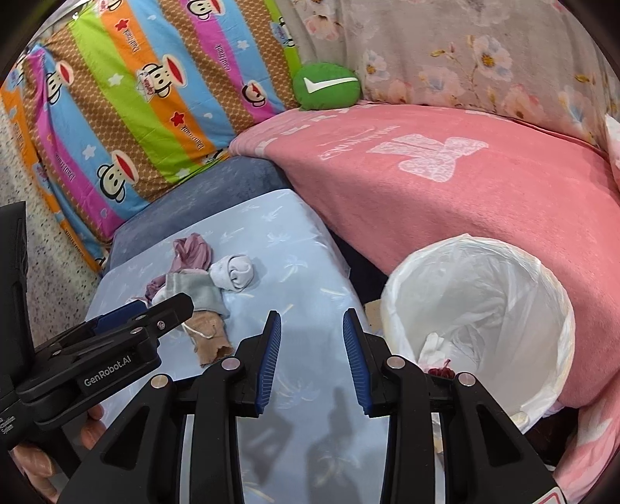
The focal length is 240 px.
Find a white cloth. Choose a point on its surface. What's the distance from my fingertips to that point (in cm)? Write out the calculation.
Where the fingertips would meet: at (313, 327), depth ~ 12.9 cm
White cloth: at (233, 271), depth ~ 31.7 cm
Ahead = object depth - fingertip depth = 31.7 - 12.9 = 18.8 cm
Right of the fingertips ~ -10.8 cm
Down from the fingertips ~ -2.2 cm
Total distance = sqrt(ahead**2 + right**2 + down**2) = sqrt(18.8**2 + (-10.8)**2 + (-2.2)**2) = 21.8 cm
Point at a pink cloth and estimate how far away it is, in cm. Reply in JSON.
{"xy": [192, 252], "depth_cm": 37.6}
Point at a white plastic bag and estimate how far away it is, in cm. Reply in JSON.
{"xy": [479, 303], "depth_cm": 31.7}
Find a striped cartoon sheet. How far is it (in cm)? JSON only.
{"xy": [166, 109], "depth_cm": 70.4}
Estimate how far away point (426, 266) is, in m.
0.283
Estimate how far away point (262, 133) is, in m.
0.906
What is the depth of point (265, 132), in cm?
91.0
